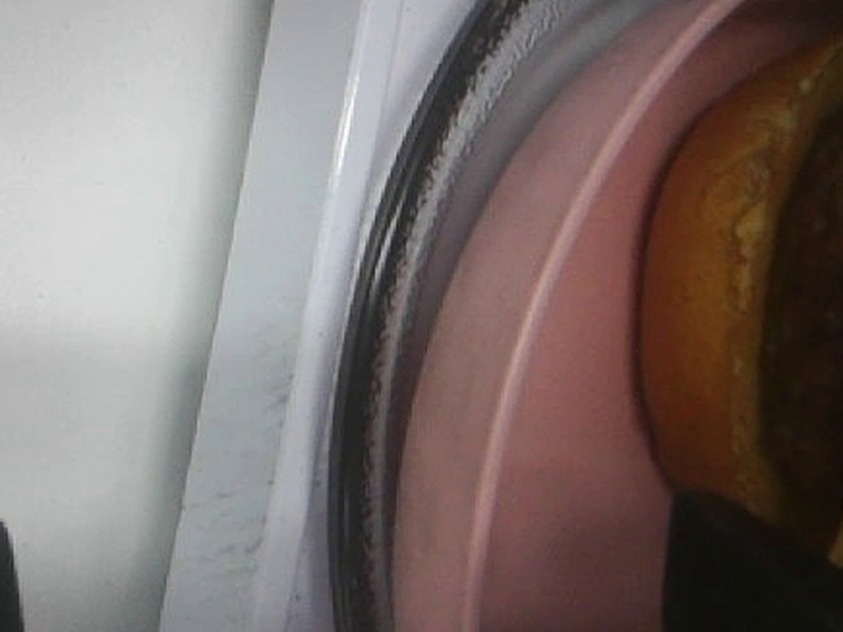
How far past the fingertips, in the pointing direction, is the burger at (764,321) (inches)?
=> 3 inches from the fingertips.
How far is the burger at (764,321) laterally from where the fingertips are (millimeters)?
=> 82 millimeters right to line up with the burger at (764,321).
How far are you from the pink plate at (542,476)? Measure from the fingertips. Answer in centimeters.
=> 8 centimeters, roughly.
